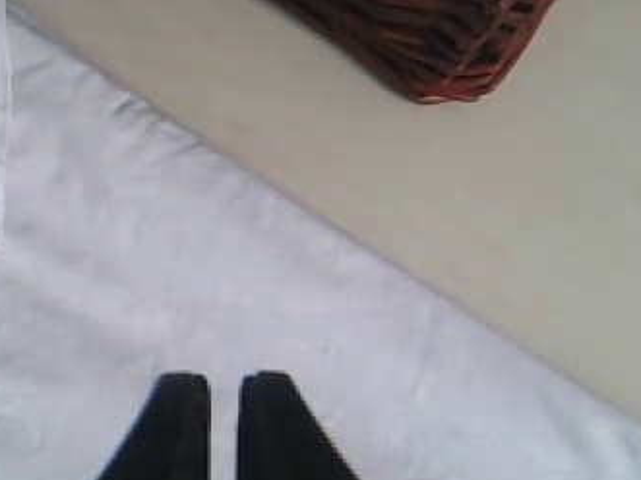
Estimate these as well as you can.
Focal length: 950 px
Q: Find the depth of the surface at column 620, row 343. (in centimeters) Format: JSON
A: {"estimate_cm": 37.8}
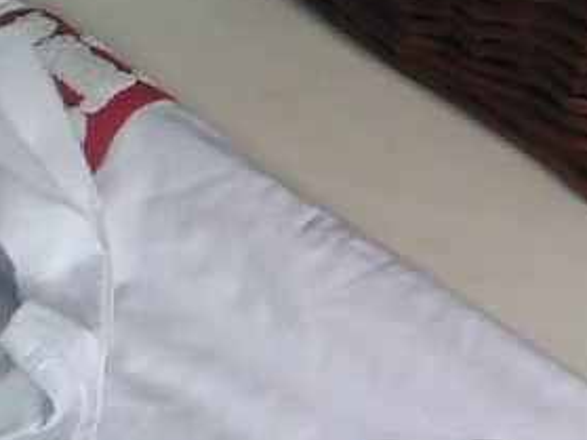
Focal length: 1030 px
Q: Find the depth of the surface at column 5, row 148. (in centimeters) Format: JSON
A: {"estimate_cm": 41.1}
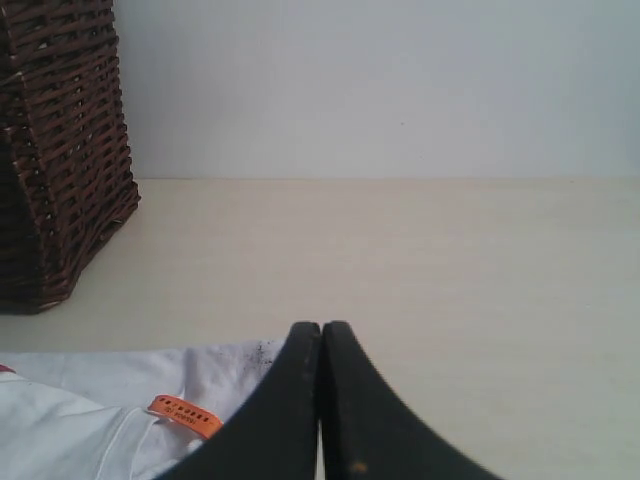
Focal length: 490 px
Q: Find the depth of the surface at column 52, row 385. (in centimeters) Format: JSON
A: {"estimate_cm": 35.2}
